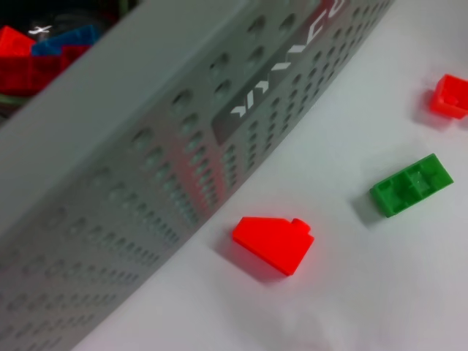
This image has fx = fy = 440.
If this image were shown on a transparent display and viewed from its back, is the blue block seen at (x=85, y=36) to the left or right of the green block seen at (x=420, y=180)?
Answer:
right
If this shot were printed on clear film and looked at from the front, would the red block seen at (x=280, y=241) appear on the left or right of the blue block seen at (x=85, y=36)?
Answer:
right
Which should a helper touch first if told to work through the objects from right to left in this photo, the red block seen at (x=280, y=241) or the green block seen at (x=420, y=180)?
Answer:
the green block
